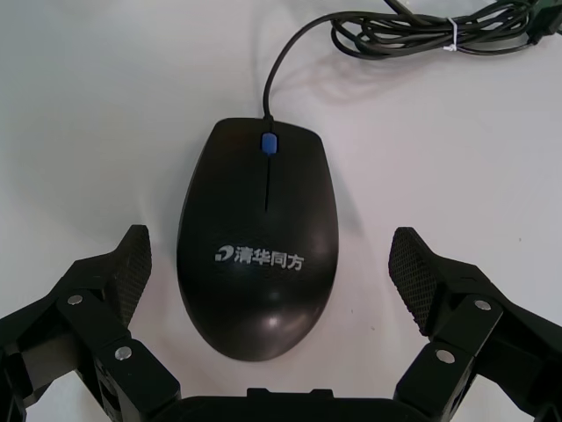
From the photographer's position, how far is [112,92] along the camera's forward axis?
198 mm

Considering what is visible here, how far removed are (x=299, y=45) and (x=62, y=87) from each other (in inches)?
5.68

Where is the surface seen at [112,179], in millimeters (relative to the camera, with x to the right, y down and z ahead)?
(-80, -15, 175)

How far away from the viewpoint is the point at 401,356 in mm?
168

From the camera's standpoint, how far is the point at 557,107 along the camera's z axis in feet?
0.90

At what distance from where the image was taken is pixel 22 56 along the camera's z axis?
195 millimetres

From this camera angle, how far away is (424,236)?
7.86 inches

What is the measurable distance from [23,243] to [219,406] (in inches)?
5.19

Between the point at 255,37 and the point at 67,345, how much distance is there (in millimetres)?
211

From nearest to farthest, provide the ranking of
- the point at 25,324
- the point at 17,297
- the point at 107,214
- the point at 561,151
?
the point at 25,324 → the point at 17,297 → the point at 107,214 → the point at 561,151

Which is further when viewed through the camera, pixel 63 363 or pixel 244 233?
pixel 244 233

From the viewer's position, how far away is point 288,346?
14.2 centimetres

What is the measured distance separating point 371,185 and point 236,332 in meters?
0.11

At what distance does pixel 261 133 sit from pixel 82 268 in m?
0.10

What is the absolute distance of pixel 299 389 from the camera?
15.2 centimetres

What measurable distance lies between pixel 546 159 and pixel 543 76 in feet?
0.27

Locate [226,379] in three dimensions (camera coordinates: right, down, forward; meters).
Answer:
(-0.021, 0.066, 0.148)

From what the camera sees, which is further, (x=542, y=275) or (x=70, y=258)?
(x=542, y=275)

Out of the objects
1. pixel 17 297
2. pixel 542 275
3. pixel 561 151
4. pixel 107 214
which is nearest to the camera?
pixel 17 297

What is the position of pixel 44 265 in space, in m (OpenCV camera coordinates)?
(-0.097, 0.023, 0.149)

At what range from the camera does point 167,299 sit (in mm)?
156

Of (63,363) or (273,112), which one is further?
(273,112)

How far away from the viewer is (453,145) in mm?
235
